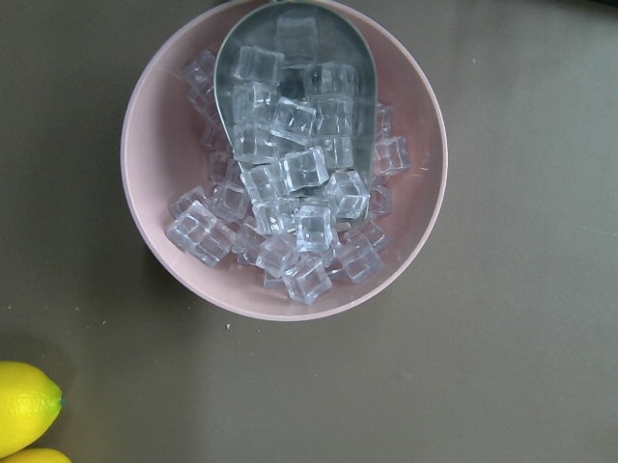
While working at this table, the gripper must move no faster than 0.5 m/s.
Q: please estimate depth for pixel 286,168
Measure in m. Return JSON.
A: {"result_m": 0.281}
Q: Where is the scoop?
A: The scoop is in the pink bowl, among the clear cubes.
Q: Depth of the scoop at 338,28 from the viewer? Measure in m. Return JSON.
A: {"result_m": 0.261}
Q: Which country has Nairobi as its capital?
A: Nairobi is the capital of Kenya.
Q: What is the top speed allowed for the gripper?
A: The gripper may move at up to 0.5 m/s.
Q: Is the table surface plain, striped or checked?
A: Plain
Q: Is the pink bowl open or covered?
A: Open
